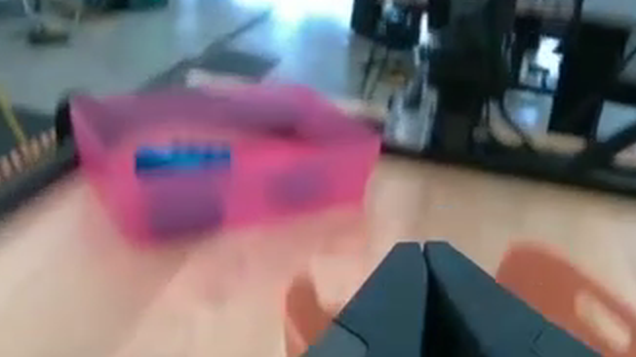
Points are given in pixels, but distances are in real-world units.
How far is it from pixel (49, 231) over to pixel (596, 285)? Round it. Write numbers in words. Sixteen inches
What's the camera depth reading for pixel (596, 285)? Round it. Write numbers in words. Fifteen inches
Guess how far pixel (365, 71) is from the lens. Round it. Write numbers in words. One hundred fifty-six inches
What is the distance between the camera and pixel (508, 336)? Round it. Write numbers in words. Three inches
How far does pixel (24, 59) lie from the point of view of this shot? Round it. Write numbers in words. One hundred thirty-nine inches
